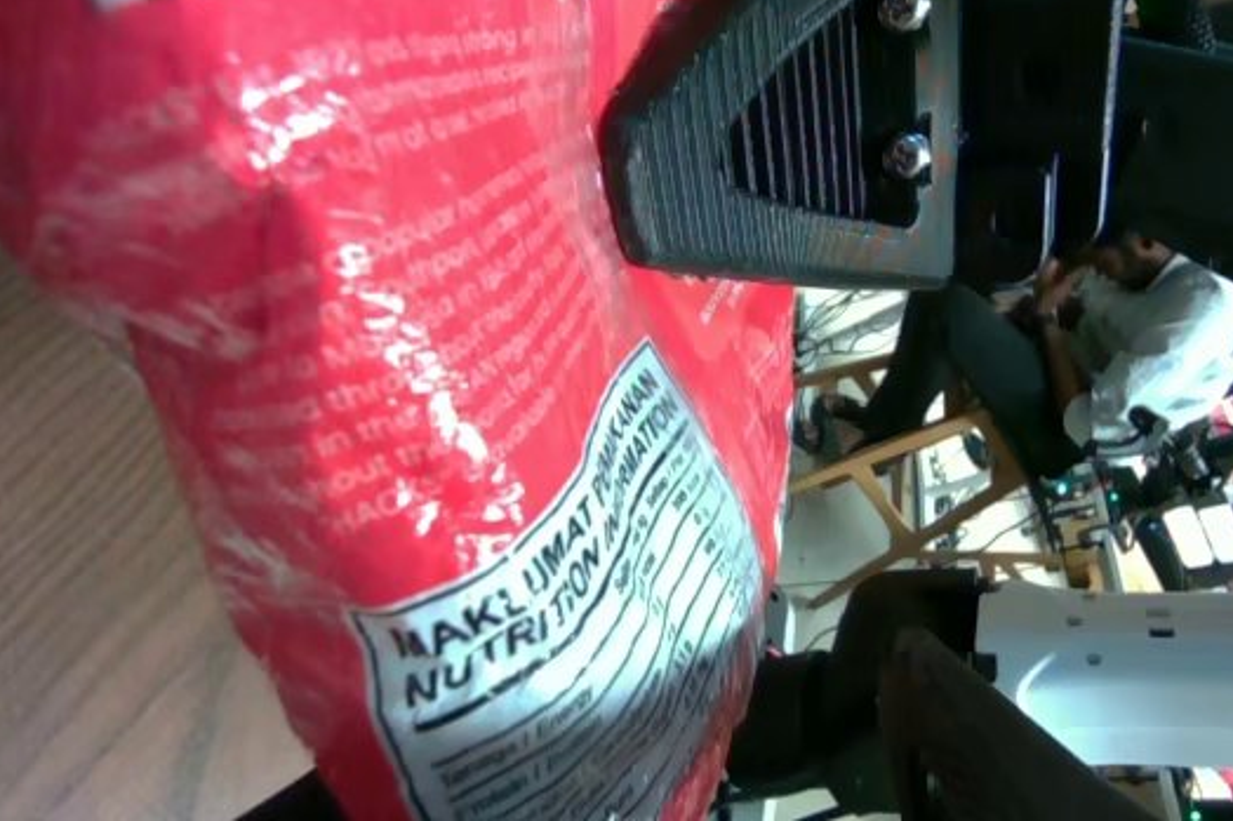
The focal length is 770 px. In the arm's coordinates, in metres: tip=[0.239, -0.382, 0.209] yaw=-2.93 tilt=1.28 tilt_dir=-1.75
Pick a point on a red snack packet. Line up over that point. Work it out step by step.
Red snack packet: pixel (267, 154)
Going straight down, the gripper lands at: (66, 816)
Offset right in the image ≈ -0.070 m, ignoring height (the point only appears right of the landing spot because of the viewpoint)
Offset up in the image ≈ 0.005 m
Image right, in the arm's axes = (cos(yaw), sin(yaw)) = (cos(-2.93), sin(-2.93)) = (-0.978, -0.210)
Image up, in the arm's axes = (-sin(yaw), cos(yaw)) = (0.210, -0.978)
Move = offset right × image right + offset up × image up = -0.070 × (-0.978, -0.210) + 0.005 × (0.210, -0.978) = (0.070, 0.010) m
New position = tip + move = (0.239, -0.382) + (0.070, 0.010) = (0.309, -0.372) m
Length of the move = √(0.070² + 0.010²) = 0.071 m
Lined up before moving (within 0.02 m)? 0.071 ≥ 0.02, so no
